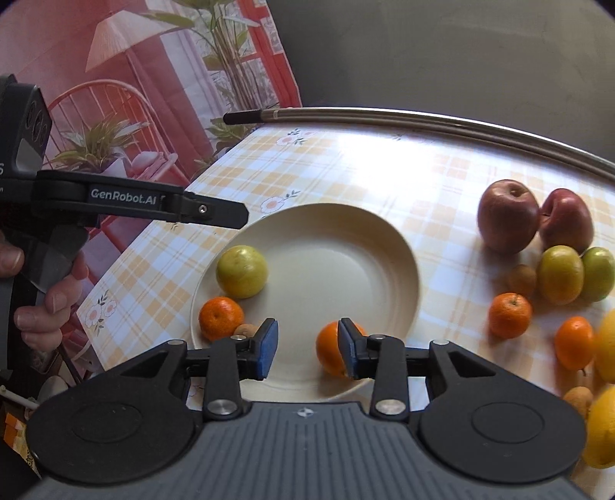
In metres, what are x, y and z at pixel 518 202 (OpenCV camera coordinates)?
(0.173, -0.043, 0.183)

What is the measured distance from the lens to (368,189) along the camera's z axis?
32.5 cm

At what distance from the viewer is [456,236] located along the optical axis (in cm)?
24.8

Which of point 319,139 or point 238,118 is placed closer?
point 319,139

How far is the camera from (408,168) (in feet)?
1.09

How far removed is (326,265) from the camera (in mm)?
265

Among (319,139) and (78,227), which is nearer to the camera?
(78,227)

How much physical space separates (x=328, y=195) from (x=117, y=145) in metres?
0.62

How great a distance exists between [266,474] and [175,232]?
1.270ft

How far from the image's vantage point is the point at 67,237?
5.29 inches

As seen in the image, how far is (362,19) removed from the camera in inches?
39.91

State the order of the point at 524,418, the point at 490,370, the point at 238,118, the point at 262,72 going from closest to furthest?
the point at 524,418 → the point at 490,370 → the point at 238,118 → the point at 262,72

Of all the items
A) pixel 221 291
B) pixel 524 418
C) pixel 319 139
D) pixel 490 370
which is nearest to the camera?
pixel 524 418

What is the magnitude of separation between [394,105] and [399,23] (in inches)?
17.83

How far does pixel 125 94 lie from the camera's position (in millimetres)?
557

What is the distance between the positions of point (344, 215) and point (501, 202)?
0.483ft

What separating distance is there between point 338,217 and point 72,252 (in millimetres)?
230

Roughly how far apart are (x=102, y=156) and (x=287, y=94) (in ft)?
2.10

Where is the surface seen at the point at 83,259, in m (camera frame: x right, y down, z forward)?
(-0.150, 0.003, 0.151)

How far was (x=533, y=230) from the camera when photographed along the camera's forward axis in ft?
0.59

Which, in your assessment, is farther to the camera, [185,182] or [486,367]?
[185,182]

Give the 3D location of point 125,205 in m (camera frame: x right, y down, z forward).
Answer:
(-0.086, -0.024, 0.117)

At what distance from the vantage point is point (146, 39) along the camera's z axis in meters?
0.51
